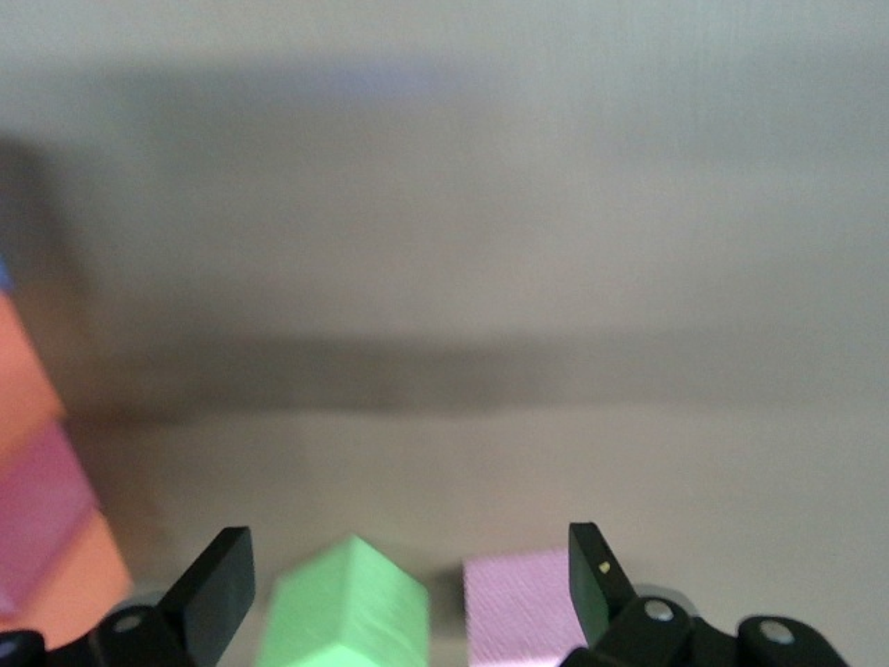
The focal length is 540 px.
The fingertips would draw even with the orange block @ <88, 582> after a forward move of 9.8 centimeters.
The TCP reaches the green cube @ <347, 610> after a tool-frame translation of 3.5 centimeters left, 7.7 centimeters down and 7.5 centimeters forward.
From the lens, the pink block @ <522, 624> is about 25.5 centimeters away.
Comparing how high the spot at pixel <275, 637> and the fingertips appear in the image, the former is lower.
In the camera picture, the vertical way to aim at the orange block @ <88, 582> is down.
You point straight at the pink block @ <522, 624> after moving 4.7 centimeters right and 8.8 centimeters down.
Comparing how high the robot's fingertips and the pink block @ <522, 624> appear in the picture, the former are higher.
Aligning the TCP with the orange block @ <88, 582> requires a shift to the left.
